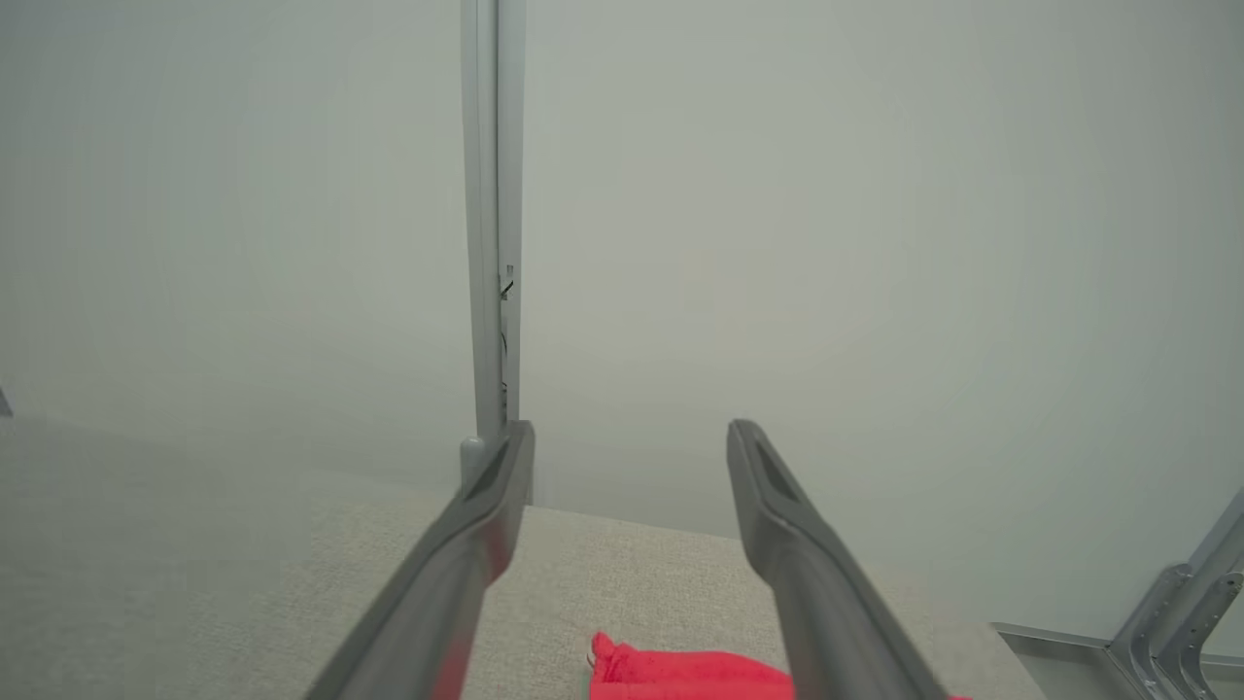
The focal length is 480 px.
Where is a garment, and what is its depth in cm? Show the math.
Pixel: (680, 671)
Edge pixels: (594, 665), (769, 665)
Size in pixels = 769 − 594 = 175 px
Physical size ≈ 8.3 cm
Distance from the camera = focal length × physical size ÷ size in pixels = 480 × 8.3 ÷ 175 = 22.8 cm
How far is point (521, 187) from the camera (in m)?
0.573
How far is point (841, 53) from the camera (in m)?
0.476
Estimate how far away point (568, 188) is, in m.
0.566
